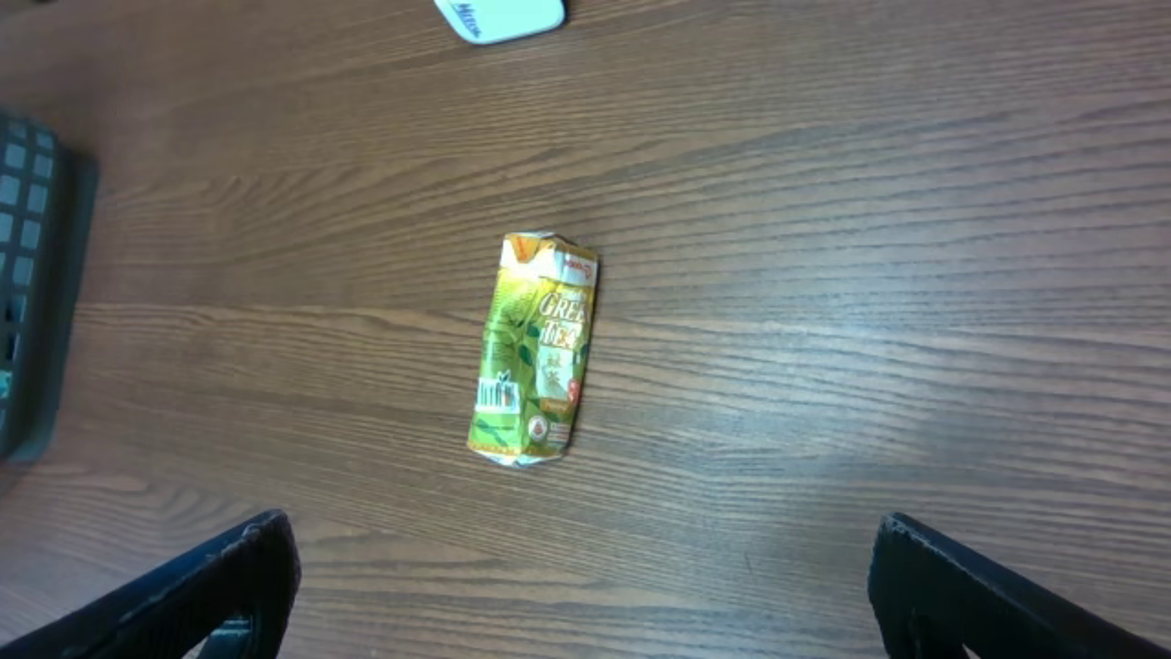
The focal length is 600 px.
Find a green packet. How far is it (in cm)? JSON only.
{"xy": [538, 323], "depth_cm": 35.4}
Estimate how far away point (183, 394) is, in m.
0.532
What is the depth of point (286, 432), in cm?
47.8
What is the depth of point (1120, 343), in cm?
28.4
